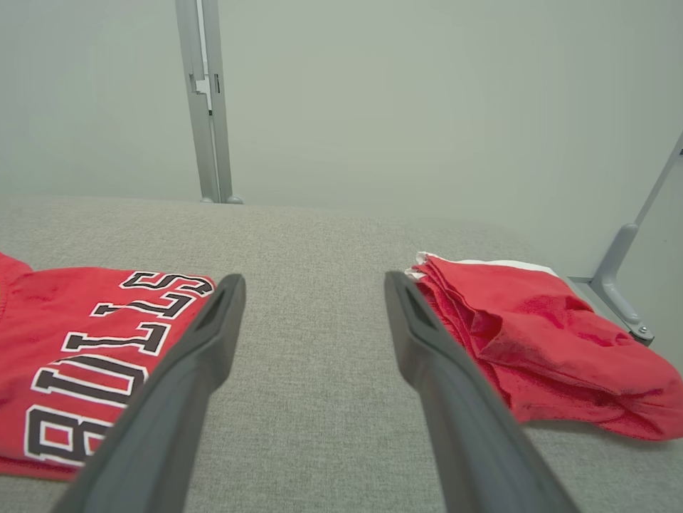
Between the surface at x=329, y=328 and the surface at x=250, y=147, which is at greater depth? The surface at x=250, y=147.
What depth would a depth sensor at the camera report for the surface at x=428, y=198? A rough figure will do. Approximately 836 mm.
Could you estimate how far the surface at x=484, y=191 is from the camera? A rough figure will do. Approximately 831 mm.
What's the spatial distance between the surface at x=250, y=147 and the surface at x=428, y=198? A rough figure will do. Approximately 419 mm.
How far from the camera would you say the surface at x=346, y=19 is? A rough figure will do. Approximately 648 mm.
